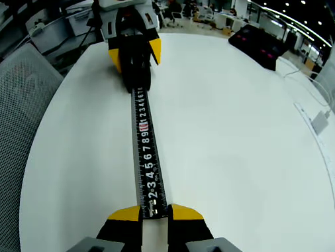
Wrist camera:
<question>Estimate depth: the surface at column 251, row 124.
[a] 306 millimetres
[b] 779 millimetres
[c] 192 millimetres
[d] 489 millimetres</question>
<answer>c</answer>
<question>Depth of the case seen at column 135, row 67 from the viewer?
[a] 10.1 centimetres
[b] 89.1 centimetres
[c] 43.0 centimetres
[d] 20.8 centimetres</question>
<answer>d</answer>
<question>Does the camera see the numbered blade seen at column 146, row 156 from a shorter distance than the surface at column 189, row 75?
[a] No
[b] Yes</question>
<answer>b</answer>
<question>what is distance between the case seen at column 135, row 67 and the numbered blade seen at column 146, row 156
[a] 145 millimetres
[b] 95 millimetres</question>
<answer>a</answer>
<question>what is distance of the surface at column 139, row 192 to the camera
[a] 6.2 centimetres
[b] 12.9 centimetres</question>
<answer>b</answer>
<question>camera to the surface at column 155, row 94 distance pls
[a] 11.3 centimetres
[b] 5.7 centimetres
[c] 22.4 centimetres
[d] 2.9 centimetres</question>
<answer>c</answer>
